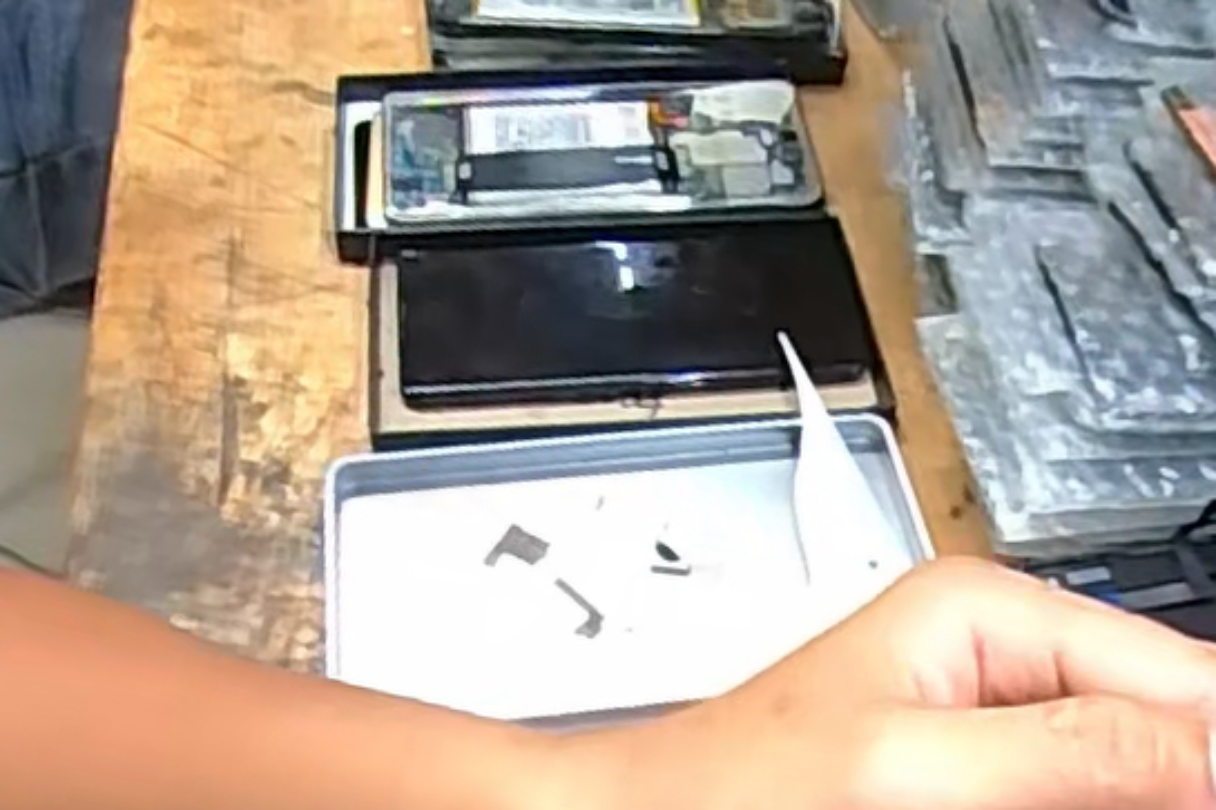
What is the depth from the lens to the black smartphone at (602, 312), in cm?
49.8
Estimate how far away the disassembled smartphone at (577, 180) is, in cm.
54.2
